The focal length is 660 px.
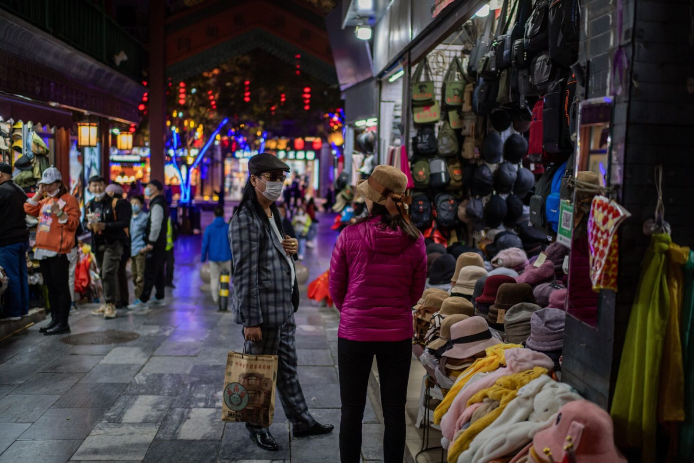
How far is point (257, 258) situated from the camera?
4488 mm

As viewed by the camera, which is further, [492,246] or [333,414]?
[492,246]

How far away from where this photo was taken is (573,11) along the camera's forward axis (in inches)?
152

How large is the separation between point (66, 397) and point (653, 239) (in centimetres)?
506

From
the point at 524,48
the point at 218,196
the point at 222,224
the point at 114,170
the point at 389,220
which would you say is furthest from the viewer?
the point at 114,170

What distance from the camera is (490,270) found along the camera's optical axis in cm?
620

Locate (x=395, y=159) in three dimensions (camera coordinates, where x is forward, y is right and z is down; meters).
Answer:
(7.98, 0.58, -0.87)

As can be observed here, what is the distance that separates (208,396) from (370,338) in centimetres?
285

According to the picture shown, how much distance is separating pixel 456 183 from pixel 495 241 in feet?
2.96

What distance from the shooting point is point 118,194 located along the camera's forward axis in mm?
9734

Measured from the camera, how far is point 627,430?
282cm

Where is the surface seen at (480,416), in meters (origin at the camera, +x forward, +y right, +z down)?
(3.19, 0.64, 0.89)

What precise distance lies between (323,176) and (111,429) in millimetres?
49887

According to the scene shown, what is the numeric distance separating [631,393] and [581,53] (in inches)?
66.1

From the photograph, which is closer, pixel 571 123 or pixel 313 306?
pixel 571 123

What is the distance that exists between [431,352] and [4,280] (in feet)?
18.6

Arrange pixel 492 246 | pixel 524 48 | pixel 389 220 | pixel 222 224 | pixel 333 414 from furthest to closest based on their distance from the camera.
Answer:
pixel 222 224 → pixel 492 246 → pixel 333 414 → pixel 524 48 → pixel 389 220

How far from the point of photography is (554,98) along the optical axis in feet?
13.8

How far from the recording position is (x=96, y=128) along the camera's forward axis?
1277cm

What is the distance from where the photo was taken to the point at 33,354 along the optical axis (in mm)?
7199

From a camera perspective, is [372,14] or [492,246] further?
[372,14]

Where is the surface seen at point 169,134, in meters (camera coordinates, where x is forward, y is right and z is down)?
(25.83, -6.91, -3.79)

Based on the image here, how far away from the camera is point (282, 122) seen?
1844 inches
